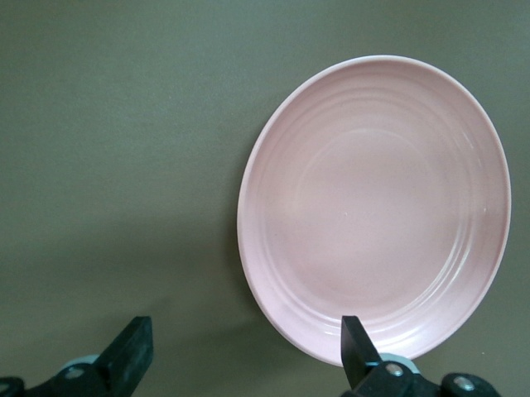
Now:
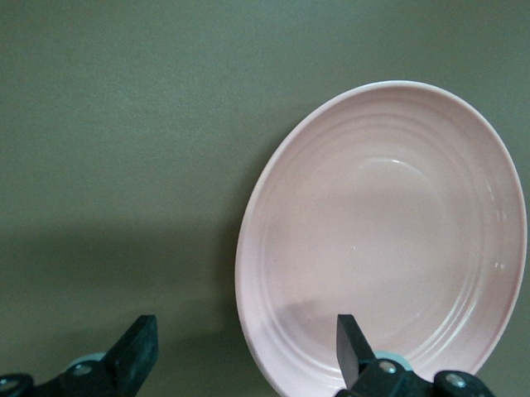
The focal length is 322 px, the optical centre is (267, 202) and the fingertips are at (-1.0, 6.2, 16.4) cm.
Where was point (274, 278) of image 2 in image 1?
[277, 249]
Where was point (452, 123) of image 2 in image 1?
[424, 87]
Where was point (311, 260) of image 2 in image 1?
[308, 229]
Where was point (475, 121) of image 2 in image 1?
[445, 82]
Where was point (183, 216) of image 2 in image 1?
[189, 208]
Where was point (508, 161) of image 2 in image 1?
[482, 114]
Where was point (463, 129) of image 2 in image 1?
[435, 91]
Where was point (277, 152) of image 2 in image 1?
[258, 140]
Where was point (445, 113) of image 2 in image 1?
[416, 79]
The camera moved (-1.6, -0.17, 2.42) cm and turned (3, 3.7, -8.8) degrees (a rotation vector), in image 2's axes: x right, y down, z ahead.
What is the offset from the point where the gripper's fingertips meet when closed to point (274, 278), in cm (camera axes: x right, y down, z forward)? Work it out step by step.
In image 1: (277, 249)
Lens distortion: small
Corrected for the turn = (277, 249) rotated by (-3, -3.7, 8.8) degrees = (248, 266)
Disparity in x = 248 - 274 = -26 px
Pixels from centre = 248 - 267 = -19 px
Depth = (focal length · move right - pixels from centre · move ahead) / disparity = (322 · (-1.6) - (-19) · 2.42) / (-26) = (-515.2 - (-45.98)) / (-26) = -469.22 / (-26) = 18.0 cm
Right of the camera = (x - centre x) · depth / focal length = (274 - 267) · 18.0 / 322 = 0.4 cm
Down from the camera = (y - centre y) · depth / focal length = (278 - 202) · 18.0 / 322 = 4.2 cm
From the fingertips = (right, down, depth) - fingertips = (0.4, 4.2, 18.0) - (-1.0, 6.2, 16.4) = (1.4, -2.0, 1.6) cm
Is that point where the fingertips would close? no
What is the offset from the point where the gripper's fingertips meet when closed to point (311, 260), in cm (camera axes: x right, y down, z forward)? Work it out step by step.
In image 1: (308, 229)
Lens distortion: small
Corrected for the turn = (308, 229) rotated by (-3, -3.7, 8.8) degrees = (281, 250)
Disparity in x = 281 - 311 = -30 px
Pixels from centre = 281 - 267 = 14 px
Depth = (focal length · move right - pixels from centre · move ahead) / disparity = (322 · (-1.6) - 14 · 2.42) / (-30) = (-515.2 - 33.88) / (-30) = -549.08 / (-30) = 18.3 cm
Right of the camera = (x - centre x) · depth / focal length = (311 - 267) · 18.3 / 322 = 2.5 cm
Down from the camera = (y - centre y) · depth / focal length = (260 - 202) · 18.3 / 322 = 3.3 cm
From the fingertips = (right, down, depth) - fingertips = (2.5, 3.3, 18.3) - (-1.0, 6.2, 16.4) = (3.5, -2.9, 1.9) cm
Is that point where the fingertips would close? no
